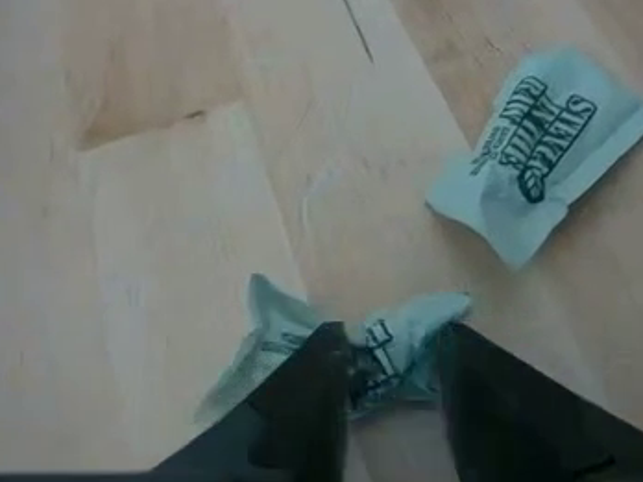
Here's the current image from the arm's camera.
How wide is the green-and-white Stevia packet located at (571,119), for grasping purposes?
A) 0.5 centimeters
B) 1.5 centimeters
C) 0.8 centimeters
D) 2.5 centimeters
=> D
